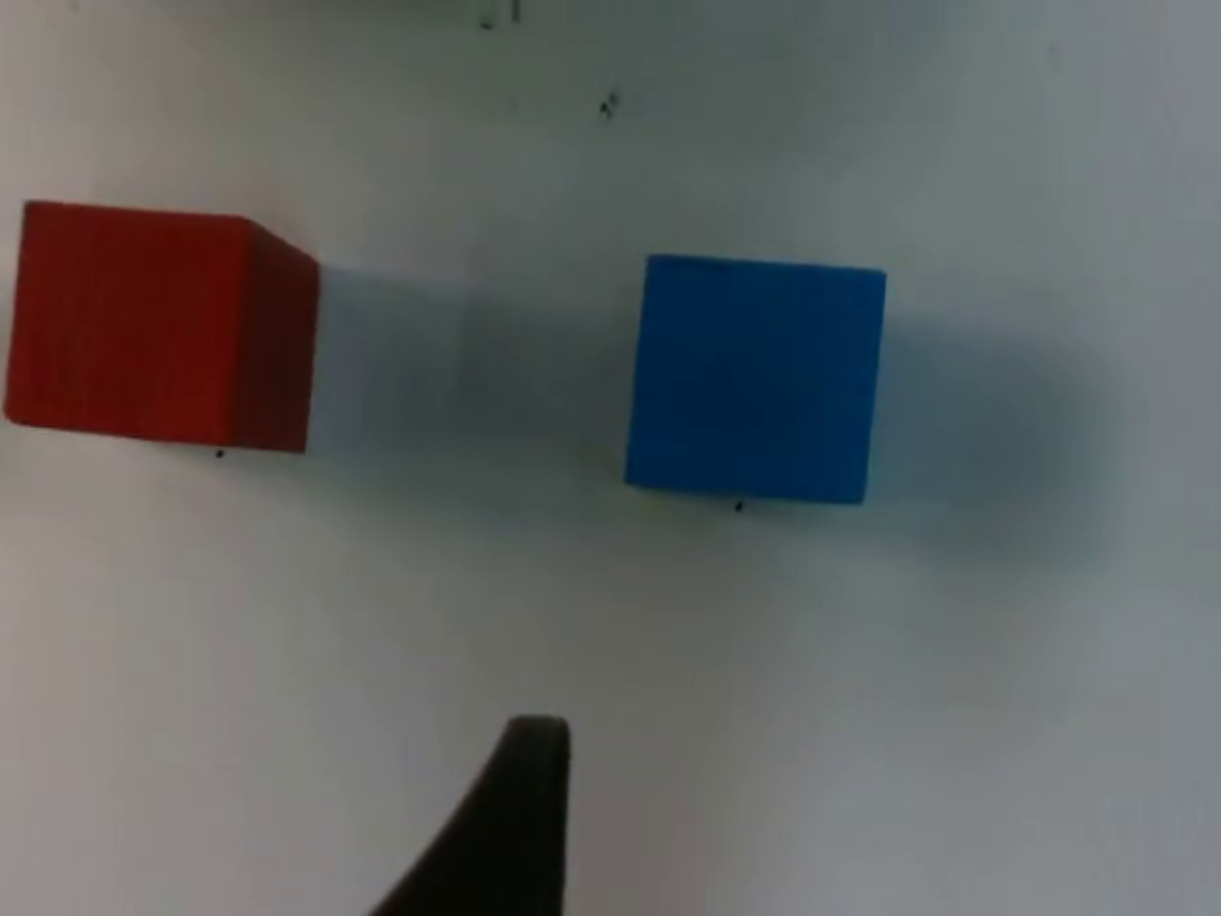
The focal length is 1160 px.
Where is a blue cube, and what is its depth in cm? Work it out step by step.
Position in the image: (756, 378)
Edge pixels: (637, 368), (876, 390)
Span in pixels = √((876 − 637)² + (390 − 368)²) = 240 px
Real span ≈ 5.0 cm
Depth = focal length × real span / span in pixels = 1160 × 5.0 / 240 = 24.2 cm
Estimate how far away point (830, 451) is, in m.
0.240
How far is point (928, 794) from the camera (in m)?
0.289
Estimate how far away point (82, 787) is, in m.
0.301
